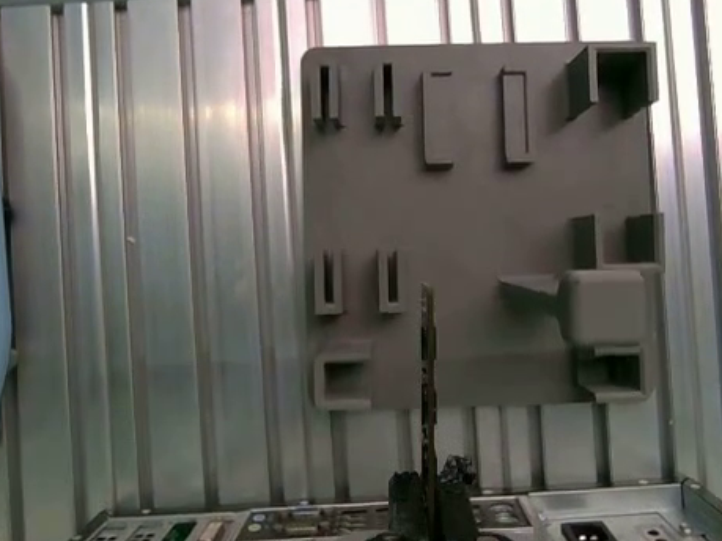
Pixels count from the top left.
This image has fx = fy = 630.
Taking 50 centimetres as the threshold, is the surface at (666, 101) beyond it from the camera?
no

Need depth of the surface at (216, 521) from the camera. No need to be exact. Don't use digits.
thirty-six centimetres

Need depth of the surface at (318, 225) from the camera. No need to be exact. Don't use digits.
thirty-seven centimetres

Quick one: depth of the surface at (184, 258)? No need to be exact. Don't use digits.
thirty-eight centimetres

Is the separation between the surface at (5, 255) and the camera under 80 centimetres?
yes

In this picture, how far from the camera is the surface at (296, 507)? No need to be exact. Don't use digits.
thirty-seven centimetres

